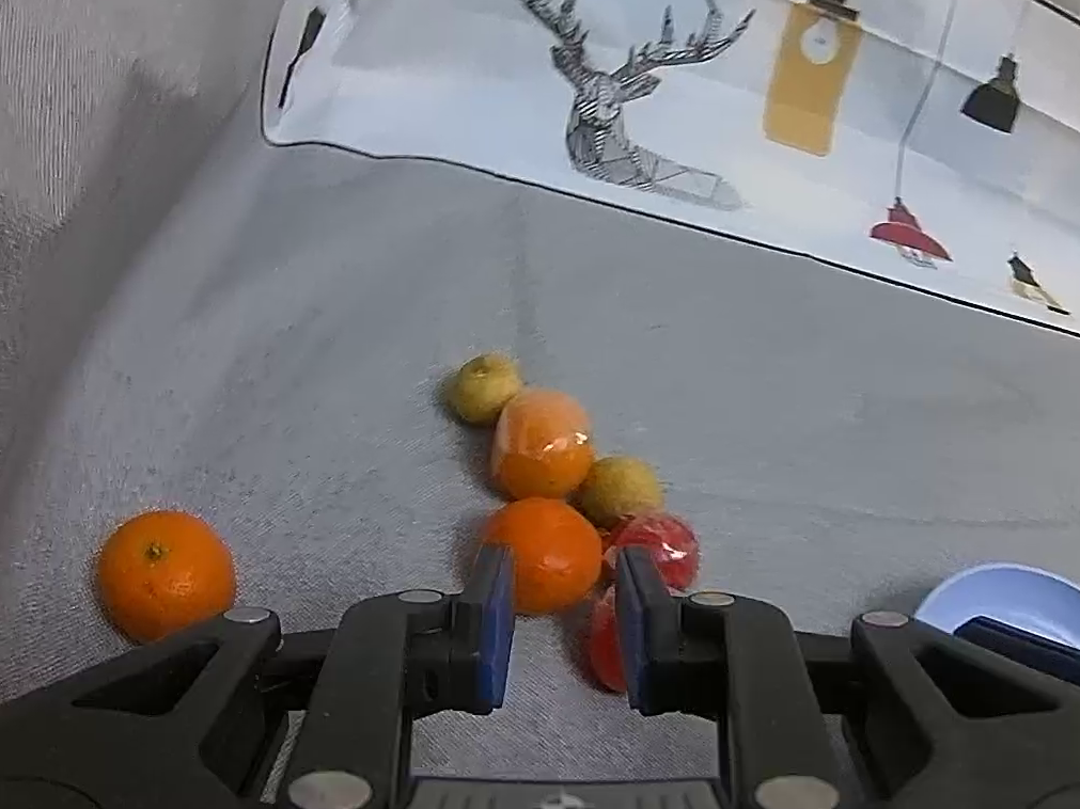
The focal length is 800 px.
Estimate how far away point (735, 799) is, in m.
0.06
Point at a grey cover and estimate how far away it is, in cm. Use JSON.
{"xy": [43, 296], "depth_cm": 15.2}
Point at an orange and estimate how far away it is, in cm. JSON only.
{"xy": [167, 574], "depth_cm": 18.3}
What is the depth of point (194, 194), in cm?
31.1
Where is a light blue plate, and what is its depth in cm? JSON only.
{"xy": [1016, 593], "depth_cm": 29.6}
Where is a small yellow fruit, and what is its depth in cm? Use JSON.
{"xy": [487, 382], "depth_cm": 28.6}
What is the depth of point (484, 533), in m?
0.24
